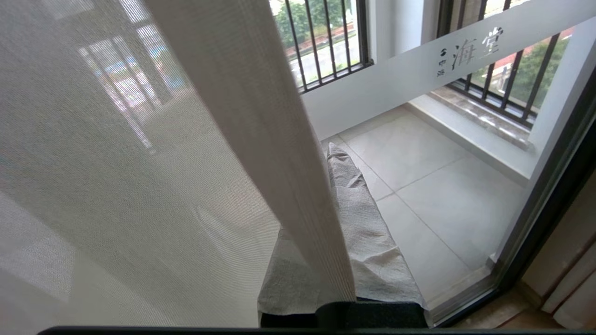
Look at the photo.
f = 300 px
Prompt: What's the range from the camera to point 482,54? (in centimetres) Round it.
Response: 44 cm.

Prompt: What's the range from the camera to point 441,59? (in centimetres) Round it.
Response: 41 cm.

Prompt: What's the range from the camera to point 454,49? (in centimetres) Round it.
Response: 41 cm.

Prompt: What's the range from the camera to point 538,200? (in centimetres) Round it.
Response: 91 cm.

